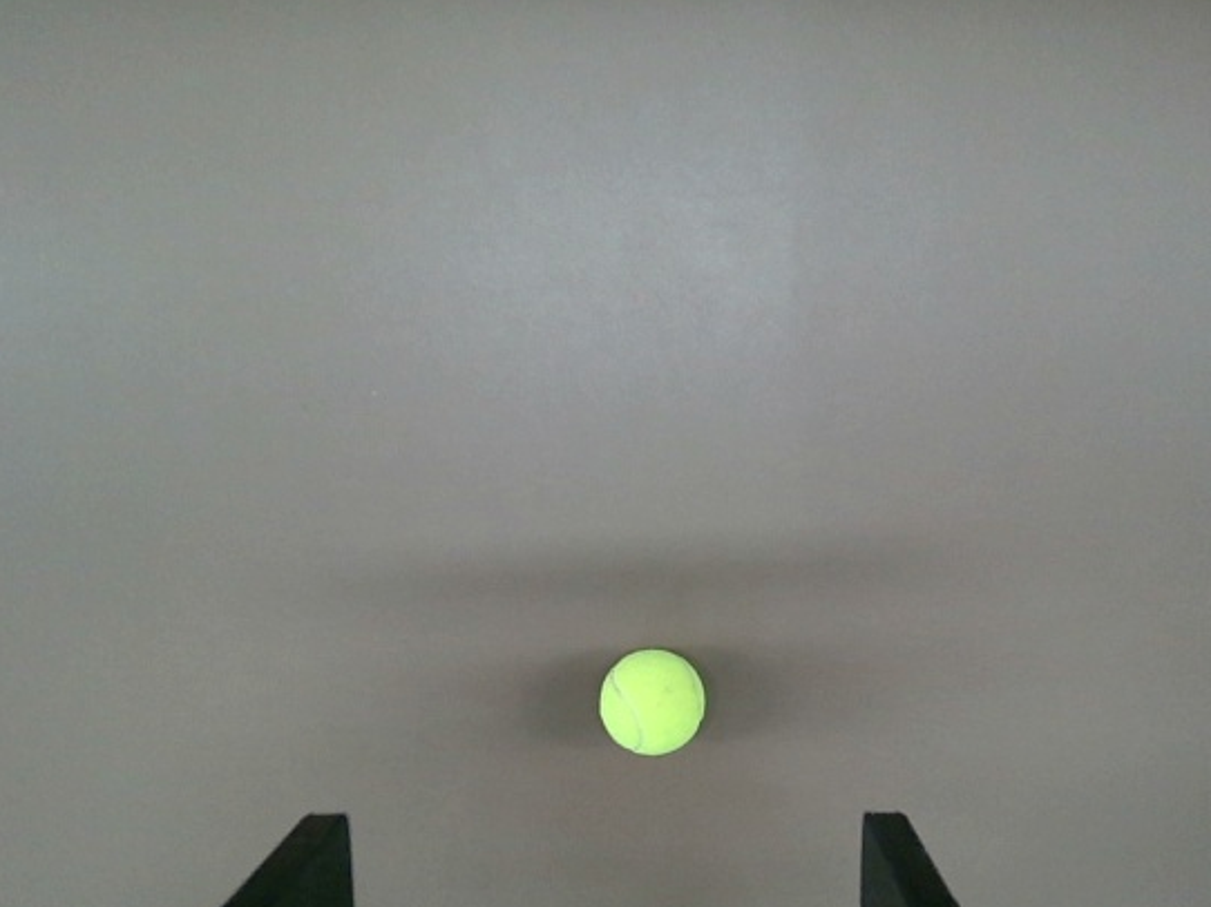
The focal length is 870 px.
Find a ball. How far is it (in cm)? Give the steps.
Location: (653, 695)
Edges: (599, 702), (704, 702)
Apparent size = 704 - 599 = 105 px
Real size: about 6.3 cm
Distance = focal length * real size / apparent size = 870 * 6.3 / 105 = 52.2 cm
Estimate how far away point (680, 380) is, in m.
0.53
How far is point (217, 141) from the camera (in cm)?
50.4
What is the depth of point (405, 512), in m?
0.54
